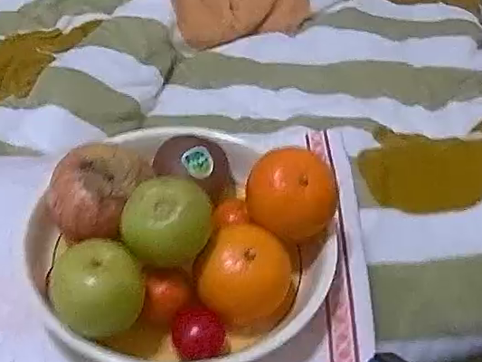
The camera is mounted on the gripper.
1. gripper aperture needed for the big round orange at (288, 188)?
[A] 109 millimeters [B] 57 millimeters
B
